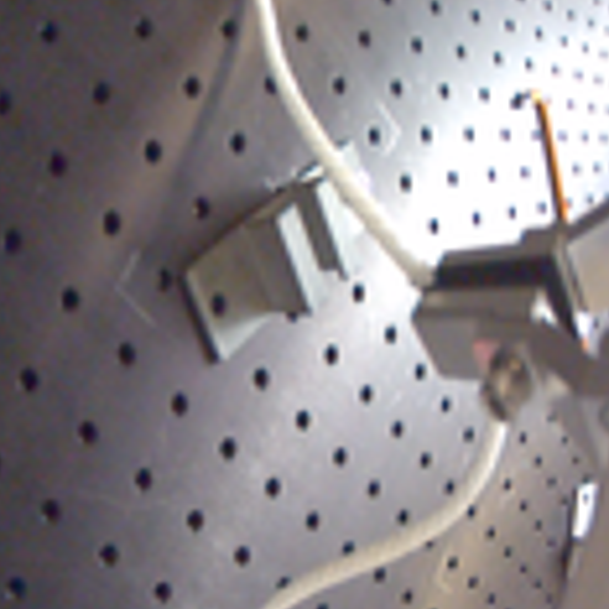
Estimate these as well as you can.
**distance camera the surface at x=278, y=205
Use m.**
about 0.207 m

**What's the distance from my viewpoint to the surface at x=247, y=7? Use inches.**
about 8.1 in

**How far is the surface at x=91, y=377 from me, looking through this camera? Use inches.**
about 7.0 in

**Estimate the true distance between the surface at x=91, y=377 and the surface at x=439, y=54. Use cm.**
about 20.6 cm

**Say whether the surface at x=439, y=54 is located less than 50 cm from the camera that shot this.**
yes

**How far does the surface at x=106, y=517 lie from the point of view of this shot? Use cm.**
about 18.2 cm

